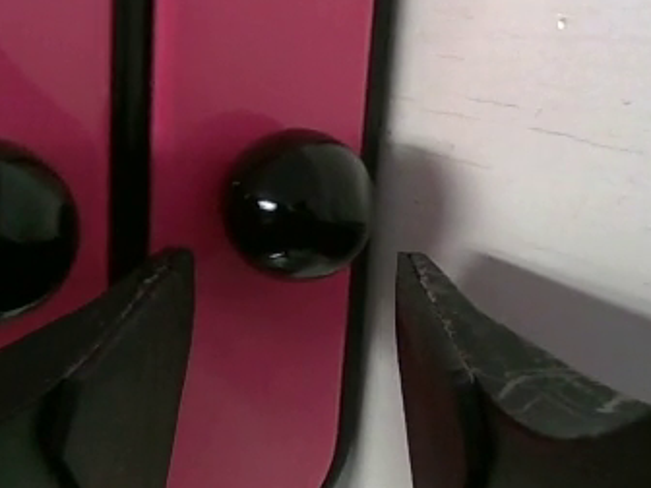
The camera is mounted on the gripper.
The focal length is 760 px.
how far away is pixel (159, 163) from the camera in this shot
Measure in centimeters. Round it.
Answer:
roughly 14 cm
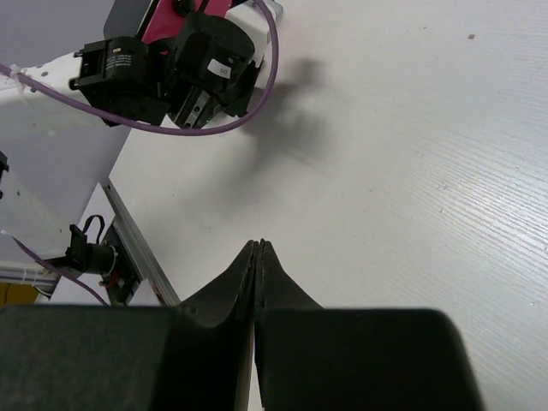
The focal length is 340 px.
how far away is pixel (433, 73) from the camera in this shot
Measure in centimeters. Round it.
Answer:
roughly 35 cm
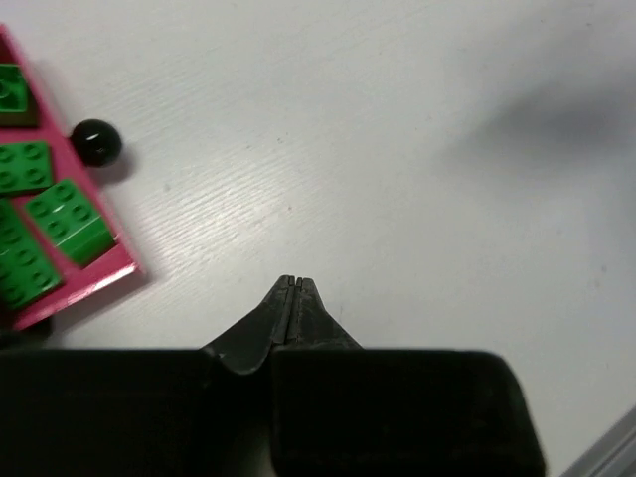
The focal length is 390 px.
how far away is pixel (81, 296) from the camera in this shot
Measure in centimeters. Round it.
Answer:
roughly 22 cm
